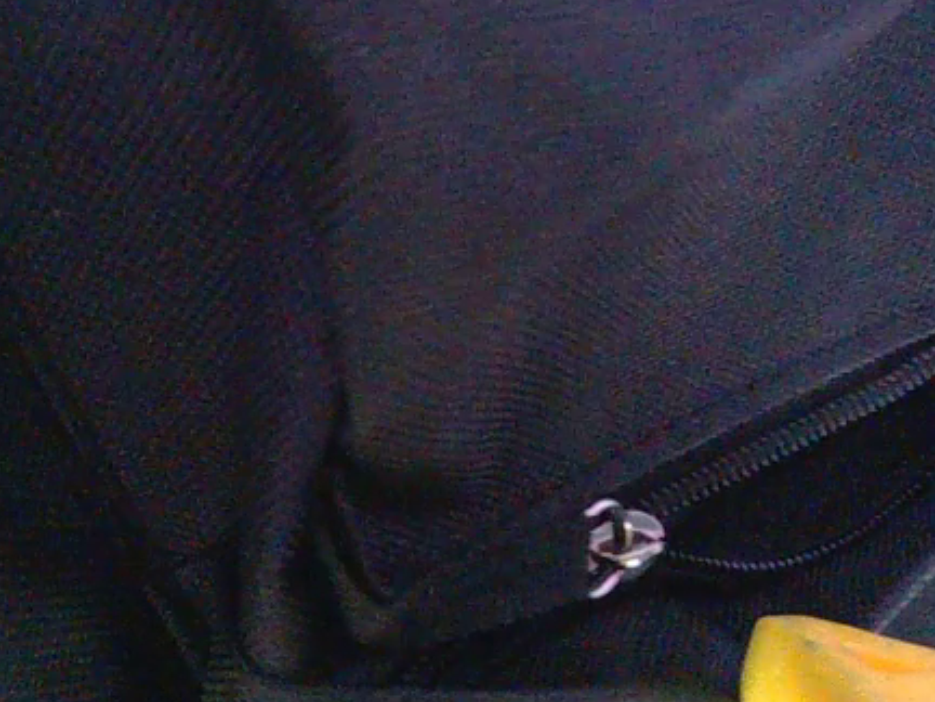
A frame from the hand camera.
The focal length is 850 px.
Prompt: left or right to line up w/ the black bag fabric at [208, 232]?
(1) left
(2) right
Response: 1

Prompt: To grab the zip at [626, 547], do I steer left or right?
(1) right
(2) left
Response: 1

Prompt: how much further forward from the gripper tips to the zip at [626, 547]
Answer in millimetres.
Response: 13 millimetres.

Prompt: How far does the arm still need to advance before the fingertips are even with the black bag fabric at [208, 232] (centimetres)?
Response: 1.3 centimetres.

